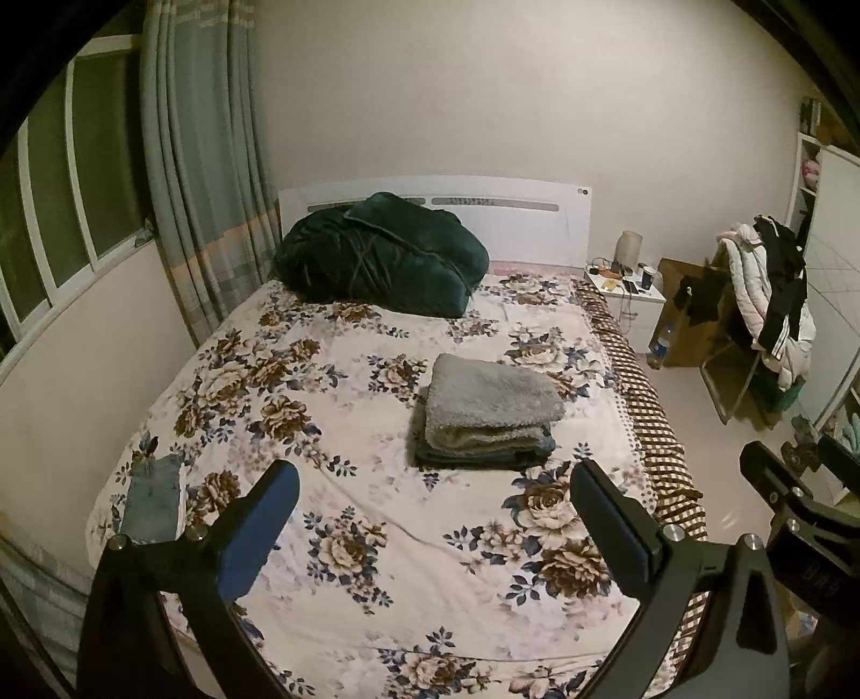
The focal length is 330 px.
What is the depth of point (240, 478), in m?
0.686
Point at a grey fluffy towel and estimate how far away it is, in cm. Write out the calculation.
Location: (482, 406)
Edges: (427, 399), (549, 422)
Apparent size = sqrt((549 - 427)**2 + (422 - 399)**2) = 124 px
Physical size ~ 25.9 cm
Depth = focal length * physical size / apparent size = 330 * 25.9 / 124 = 68.9 cm
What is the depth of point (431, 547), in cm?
57.8
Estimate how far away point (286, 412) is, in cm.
85.4
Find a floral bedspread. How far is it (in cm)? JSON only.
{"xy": [404, 581], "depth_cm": 52.0}
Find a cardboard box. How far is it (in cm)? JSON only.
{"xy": [691, 346], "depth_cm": 153.1}
